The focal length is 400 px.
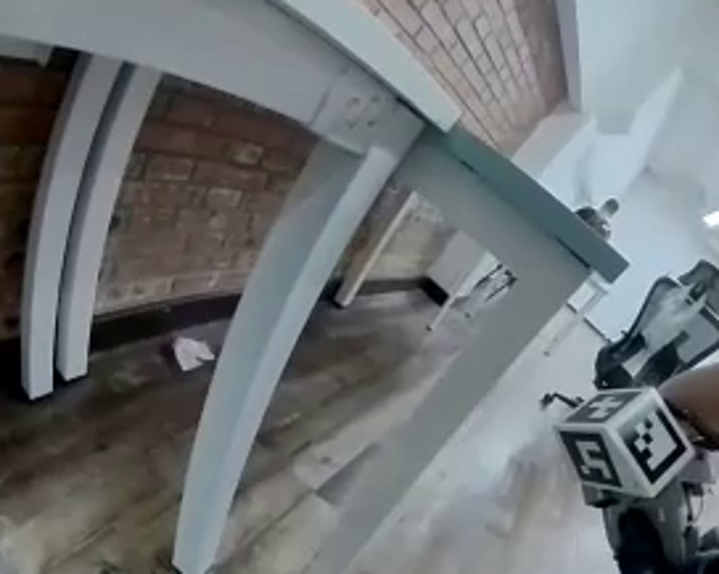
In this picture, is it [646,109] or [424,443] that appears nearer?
[424,443]

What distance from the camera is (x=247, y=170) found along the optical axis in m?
1.104

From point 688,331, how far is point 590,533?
1.127 meters

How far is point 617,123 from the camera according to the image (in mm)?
2196

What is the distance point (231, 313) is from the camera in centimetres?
135.7

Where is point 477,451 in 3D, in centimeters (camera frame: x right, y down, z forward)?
(40.3, 58.0, 134.6)

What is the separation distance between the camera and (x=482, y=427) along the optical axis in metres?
1.522

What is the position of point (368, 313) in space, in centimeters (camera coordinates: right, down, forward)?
(3.9, 11.5, 191.8)

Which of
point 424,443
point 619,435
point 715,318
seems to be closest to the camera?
point 619,435

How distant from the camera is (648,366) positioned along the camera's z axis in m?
1.668

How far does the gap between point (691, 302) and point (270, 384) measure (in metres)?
1.952

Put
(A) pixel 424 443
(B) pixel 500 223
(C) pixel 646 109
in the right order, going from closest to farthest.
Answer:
(B) pixel 500 223
(A) pixel 424 443
(C) pixel 646 109

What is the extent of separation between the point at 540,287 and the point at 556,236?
2.00 inches

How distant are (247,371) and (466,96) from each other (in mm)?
1472

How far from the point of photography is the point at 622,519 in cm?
24.1

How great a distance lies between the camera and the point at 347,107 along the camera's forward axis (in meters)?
0.306

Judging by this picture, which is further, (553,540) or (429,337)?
(429,337)

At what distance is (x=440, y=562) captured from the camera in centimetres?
81.0

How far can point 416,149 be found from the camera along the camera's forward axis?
40.8 cm

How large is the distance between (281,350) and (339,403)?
82.9 cm

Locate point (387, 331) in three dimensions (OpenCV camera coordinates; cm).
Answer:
(11.6, 19.2, 184.5)

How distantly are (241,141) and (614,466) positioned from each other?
40.65 inches

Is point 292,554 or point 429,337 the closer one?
point 292,554
